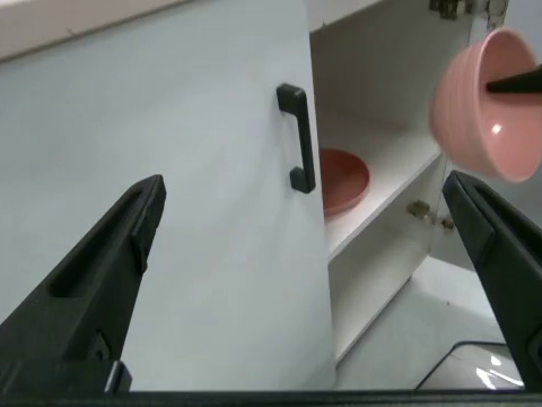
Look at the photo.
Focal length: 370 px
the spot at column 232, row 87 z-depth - 0.258 meters
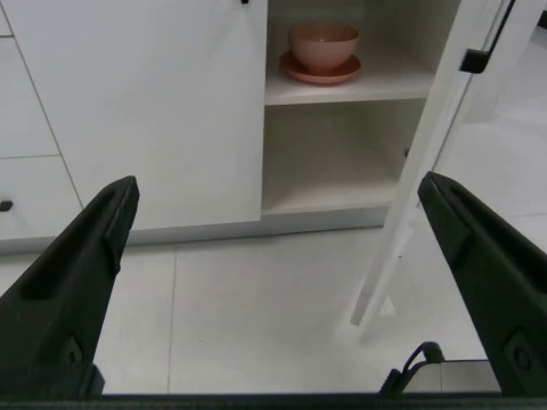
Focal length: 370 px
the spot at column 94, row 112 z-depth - 0.646 meters
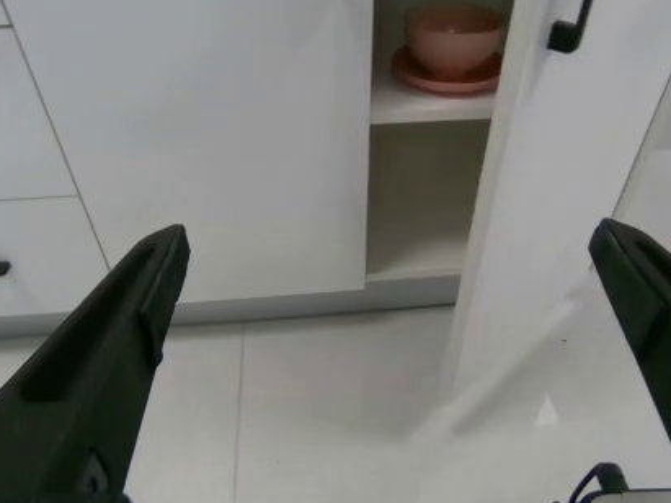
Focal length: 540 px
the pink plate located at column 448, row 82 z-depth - 0.747 meters
